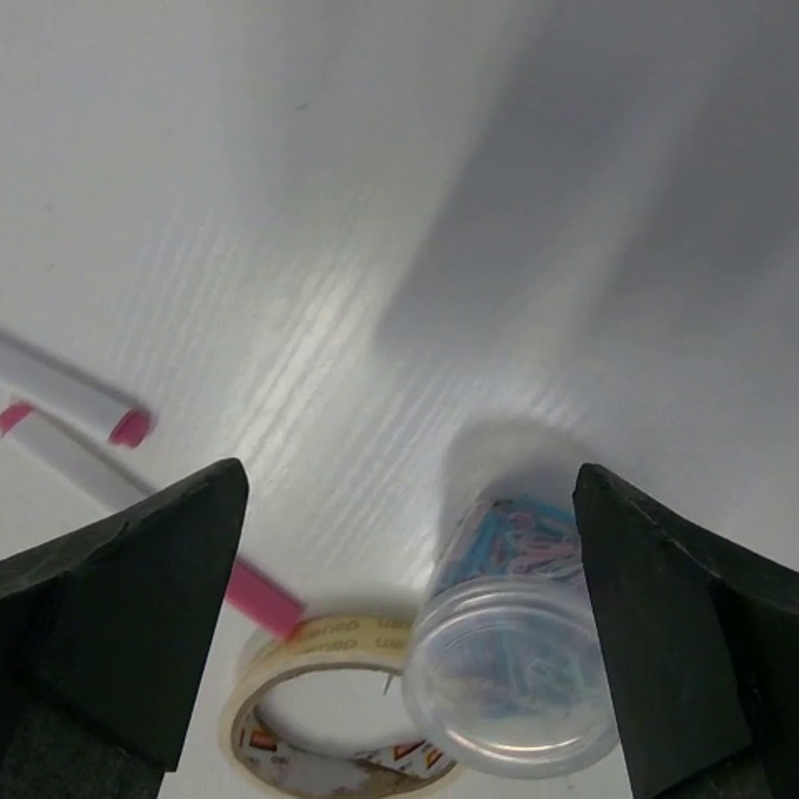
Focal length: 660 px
how far away is the tape roll at (330,641) from the camera in this shot
(Unit: centimetres)
Answer:
Its depth is about 22.4 centimeters.
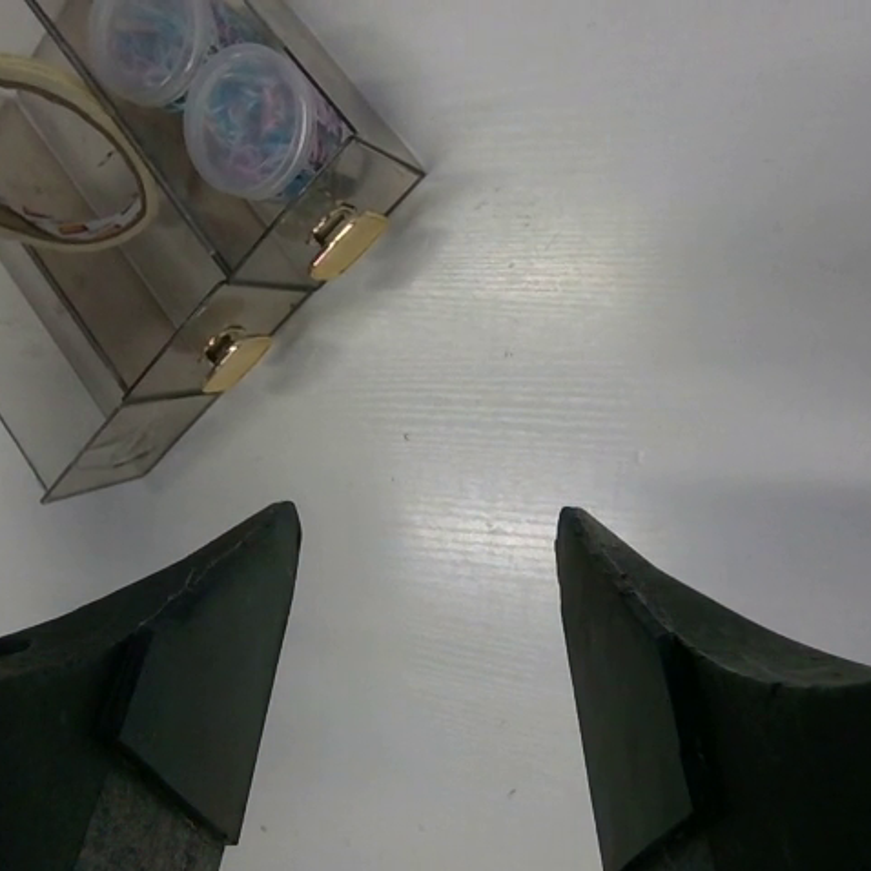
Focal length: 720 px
how far away is the tape roll at (4,71) from the camera in this shot
(Unit: centimetres)
Answer:
Its depth is about 28.2 centimeters.
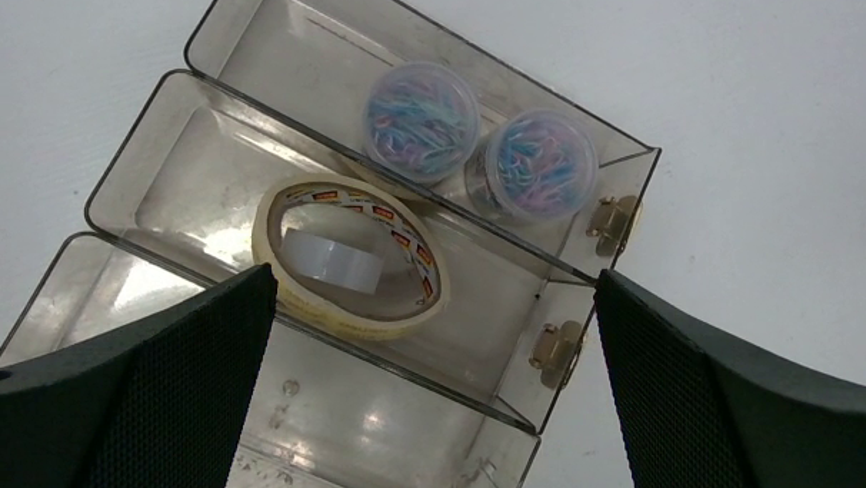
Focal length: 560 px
how far away is the tan tape roll at (329,189) from the camera in this shot
(Unit: centimetres)
Answer:
Its depth is about 29.4 centimeters.
